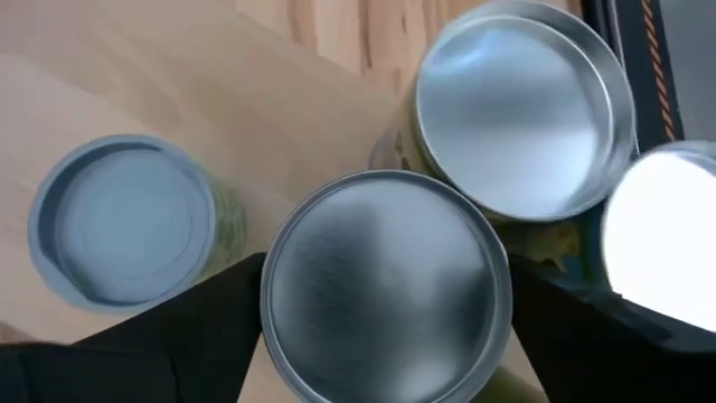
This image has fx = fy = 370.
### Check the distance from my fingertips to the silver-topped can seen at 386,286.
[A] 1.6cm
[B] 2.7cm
A

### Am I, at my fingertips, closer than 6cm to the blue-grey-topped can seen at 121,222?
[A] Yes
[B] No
B

